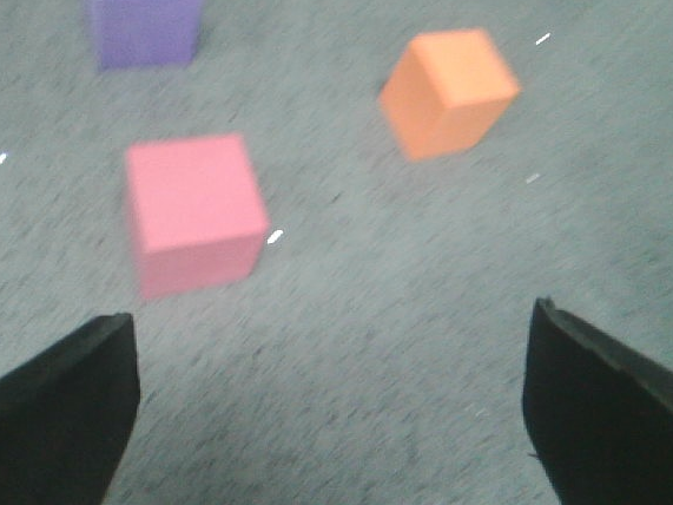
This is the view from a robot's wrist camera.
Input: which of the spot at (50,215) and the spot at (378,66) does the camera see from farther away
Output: the spot at (378,66)
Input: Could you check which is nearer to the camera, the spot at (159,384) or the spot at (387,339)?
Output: the spot at (159,384)
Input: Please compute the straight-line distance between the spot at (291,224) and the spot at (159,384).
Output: ~4.9 inches
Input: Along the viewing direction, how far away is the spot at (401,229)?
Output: ~15.3 inches
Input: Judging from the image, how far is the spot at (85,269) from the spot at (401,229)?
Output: ~7.7 inches
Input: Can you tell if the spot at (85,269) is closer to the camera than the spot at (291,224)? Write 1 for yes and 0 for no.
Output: 1
